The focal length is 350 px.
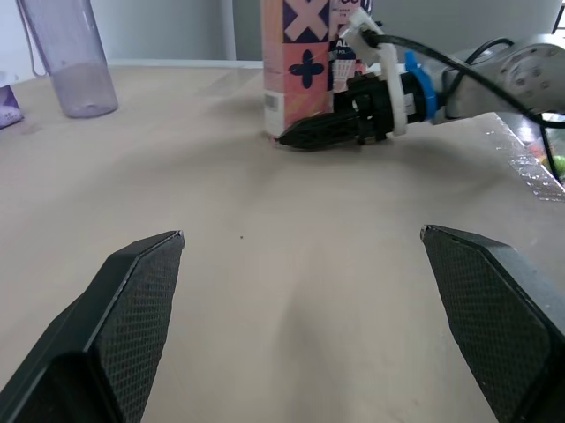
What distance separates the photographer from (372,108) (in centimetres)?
31.1

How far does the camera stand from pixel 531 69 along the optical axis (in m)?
0.266

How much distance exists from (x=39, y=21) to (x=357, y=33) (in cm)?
35.1

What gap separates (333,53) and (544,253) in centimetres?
22.6

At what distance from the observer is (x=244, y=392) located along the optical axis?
0.432 ft

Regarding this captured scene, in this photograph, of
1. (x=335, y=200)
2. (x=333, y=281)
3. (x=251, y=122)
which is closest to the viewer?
(x=333, y=281)

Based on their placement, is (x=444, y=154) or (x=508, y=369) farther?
(x=444, y=154)

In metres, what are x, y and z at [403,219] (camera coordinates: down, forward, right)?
(0.005, 0.233, 0.081)

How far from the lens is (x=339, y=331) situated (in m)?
0.156

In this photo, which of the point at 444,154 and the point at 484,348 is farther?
the point at 444,154

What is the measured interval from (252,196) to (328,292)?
0.112m

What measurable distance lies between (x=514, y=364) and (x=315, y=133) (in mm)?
277

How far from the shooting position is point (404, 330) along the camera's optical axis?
15.6 cm

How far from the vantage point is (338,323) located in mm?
160

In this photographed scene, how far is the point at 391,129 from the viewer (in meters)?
0.317

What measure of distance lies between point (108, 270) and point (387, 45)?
0.285m

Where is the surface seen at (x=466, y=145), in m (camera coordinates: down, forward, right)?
(-0.066, 0.346, 0.184)

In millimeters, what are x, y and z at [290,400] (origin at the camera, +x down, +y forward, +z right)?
(71, 130, 2)

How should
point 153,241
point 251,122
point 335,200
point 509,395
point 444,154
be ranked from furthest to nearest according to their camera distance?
point 251,122 > point 444,154 > point 335,200 > point 153,241 > point 509,395

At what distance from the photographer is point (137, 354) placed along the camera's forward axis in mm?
70

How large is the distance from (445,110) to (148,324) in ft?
1.041

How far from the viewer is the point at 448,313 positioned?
0.295 feet

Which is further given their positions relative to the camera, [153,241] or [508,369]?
[153,241]
